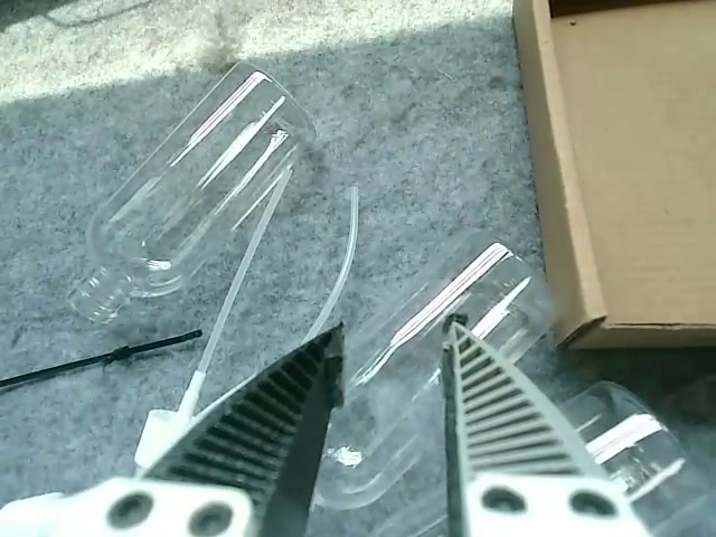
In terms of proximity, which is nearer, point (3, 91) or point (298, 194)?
point (298, 194)

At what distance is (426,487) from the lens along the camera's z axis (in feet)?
0.55

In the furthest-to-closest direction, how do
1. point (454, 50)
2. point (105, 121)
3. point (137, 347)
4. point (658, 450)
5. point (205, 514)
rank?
point (105, 121) > point (454, 50) > point (137, 347) > point (658, 450) > point (205, 514)

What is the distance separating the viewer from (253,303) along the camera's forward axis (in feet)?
0.65

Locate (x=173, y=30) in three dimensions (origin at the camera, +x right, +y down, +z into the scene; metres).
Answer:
(-0.092, -0.118, 0.253)

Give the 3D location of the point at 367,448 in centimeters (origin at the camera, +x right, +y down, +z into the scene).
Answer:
(0.3, 6.3, 17.5)

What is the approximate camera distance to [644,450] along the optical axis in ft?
0.53

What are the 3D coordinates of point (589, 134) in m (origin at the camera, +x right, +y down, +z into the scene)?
(0.089, -0.051, 0.194)

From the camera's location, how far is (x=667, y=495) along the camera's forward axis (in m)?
0.16

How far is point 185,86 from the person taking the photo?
240mm

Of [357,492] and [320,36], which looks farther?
[320,36]

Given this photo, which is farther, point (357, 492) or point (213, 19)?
point (213, 19)

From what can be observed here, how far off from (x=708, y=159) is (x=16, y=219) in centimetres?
28.9

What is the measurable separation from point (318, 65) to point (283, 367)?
0.531ft

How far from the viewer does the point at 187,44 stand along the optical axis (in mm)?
248

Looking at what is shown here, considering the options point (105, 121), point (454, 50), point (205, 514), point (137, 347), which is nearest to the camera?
point (205, 514)

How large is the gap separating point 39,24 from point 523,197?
269 millimetres

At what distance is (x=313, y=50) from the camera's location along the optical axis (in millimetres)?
234

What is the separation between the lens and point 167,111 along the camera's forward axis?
23.7 cm

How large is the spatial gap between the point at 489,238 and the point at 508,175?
0.03 m

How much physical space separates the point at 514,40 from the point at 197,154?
14.7 cm

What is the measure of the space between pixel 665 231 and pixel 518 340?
64 millimetres

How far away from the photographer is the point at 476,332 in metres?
0.18
